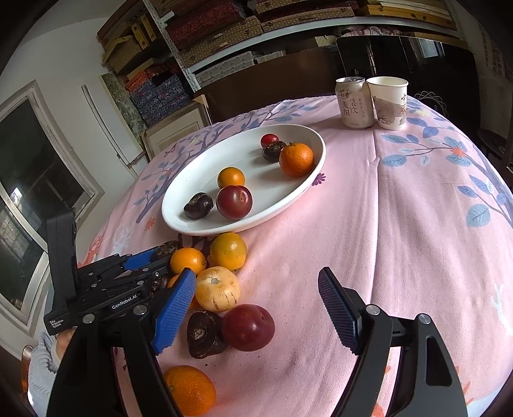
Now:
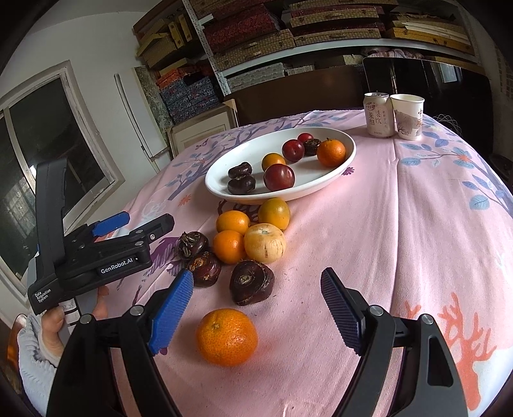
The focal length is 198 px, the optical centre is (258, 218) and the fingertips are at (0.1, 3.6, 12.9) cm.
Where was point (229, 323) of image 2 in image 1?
[182, 385]
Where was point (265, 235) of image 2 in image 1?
[214, 286]
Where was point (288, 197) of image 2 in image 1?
[244, 227]
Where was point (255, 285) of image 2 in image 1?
[207, 342]
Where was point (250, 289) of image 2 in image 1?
[202, 346]
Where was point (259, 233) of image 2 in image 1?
[208, 282]
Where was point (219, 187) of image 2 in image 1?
[175, 215]
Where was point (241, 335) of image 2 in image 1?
[198, 393]
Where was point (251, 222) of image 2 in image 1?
[205, 259]
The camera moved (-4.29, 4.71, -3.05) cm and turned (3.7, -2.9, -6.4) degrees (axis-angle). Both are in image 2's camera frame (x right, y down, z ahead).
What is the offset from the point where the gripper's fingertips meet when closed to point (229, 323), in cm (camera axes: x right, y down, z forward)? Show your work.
In image 1: (182, 385)
Lens distortion: too large to triangulate
Estimated depth ≈ 12.1 cm
Right of the camera ≈ -1.9 cm
Down from the camera ≈ 7.2 cm
From the fingertips = (right, down, depth) - fingertips = (-1.9, 7.2, 12.1) - (0.1, 3.6, 12.9) = (-2.0, 3.6, -0.8) cm
Is that point where the fingertips would close? no
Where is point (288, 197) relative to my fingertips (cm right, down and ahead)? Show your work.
In image 1: (244, 227)
Lens distortion: small
Corrected for the turn = (244, 227) rotated by (-3.7, 2.9, 6.4) degrees = (252, 239)
Parallax in y = 239 - 197 = 42 px
Pixels from centre = 239 - 218 = 21 px
Depth = (focal length × move down - pixels from centre × move ahead) / parallax = (198 × 4.71 - 21 × (-3.05)) / 42 = (932.58 - (-64.05)) / 42 = 996.63 / 42 = 23.7 cm
Right of the camera = (x - centre x) × depth / focal length = (288 - 258) × 23.7 / 198 = 3.6 cm
Down from the camera = (y - centre y) × depth / focal length = (197 - 218) × 23.7 / 198 = -2.5 cm
From the fingertips = (right, down, depth) - fingertips = (3.6, -2.5, 23.7) - (0.1, 3.6, 12.9) = (3.5, -6.1, 10.8) cm
Is that point where the fingertips would close? no
